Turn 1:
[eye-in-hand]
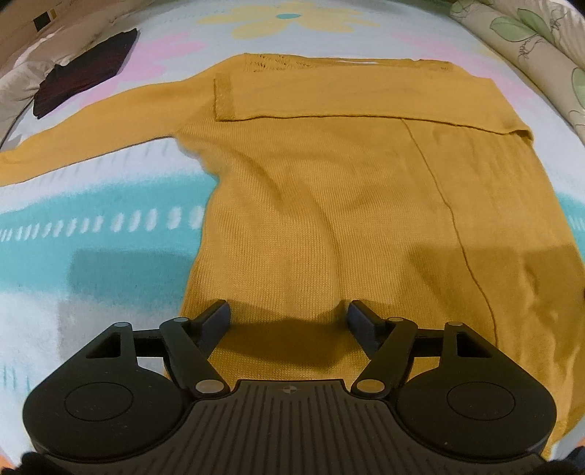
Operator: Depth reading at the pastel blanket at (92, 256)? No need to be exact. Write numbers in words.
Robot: One hundred fifty-two millimetres
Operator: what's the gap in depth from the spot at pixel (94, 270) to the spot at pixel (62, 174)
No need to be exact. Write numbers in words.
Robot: Forty-four millimetres
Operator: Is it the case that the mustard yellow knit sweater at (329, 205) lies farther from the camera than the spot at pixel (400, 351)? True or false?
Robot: True
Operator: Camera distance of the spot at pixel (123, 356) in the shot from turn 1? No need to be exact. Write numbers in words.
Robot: Sixty-seven millimetres
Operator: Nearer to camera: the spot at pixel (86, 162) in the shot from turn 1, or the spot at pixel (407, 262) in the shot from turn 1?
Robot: The spot at pixel (407, 262) in the shot from turn 1
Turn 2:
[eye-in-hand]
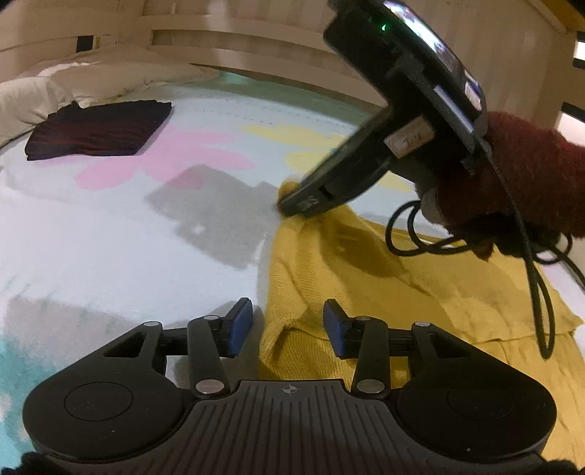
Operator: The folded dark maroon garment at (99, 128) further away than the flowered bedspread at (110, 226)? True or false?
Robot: True
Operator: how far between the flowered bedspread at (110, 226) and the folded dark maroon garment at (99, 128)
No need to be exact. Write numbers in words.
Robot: Two hundred eight millimetres
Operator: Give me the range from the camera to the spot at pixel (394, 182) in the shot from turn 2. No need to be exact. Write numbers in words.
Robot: Three hundred seventy millimetres
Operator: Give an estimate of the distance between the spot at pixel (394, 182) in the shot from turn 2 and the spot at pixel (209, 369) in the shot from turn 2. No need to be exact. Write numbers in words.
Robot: Three hundred seventy millimetres
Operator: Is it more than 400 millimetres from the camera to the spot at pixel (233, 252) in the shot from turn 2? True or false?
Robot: False
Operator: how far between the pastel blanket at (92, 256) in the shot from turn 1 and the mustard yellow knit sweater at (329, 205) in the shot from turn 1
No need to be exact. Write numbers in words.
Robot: One hundred sixty-three millimetres
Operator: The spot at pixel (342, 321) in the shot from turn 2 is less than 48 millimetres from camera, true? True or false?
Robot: False
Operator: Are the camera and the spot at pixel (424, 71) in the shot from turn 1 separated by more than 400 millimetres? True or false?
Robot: False
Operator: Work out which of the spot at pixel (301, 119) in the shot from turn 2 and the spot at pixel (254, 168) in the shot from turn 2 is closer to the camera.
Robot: The spot at pixel (254, 168) in the shot from turn 2
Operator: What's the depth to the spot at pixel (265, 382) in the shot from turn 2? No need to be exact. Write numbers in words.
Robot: Sixty-four millimetres
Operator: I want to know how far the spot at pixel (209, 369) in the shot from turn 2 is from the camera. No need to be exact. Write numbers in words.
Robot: Sixty-nine millimetres
